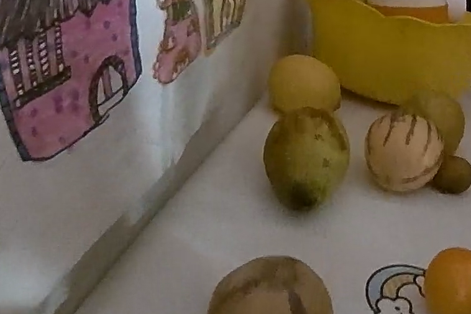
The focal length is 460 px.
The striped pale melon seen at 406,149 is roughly 2.0 inches across.
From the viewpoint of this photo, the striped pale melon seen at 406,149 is 10.8 inches away.
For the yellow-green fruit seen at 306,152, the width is 2.0 inches.
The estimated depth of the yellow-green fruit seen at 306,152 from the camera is 9.9 inches.
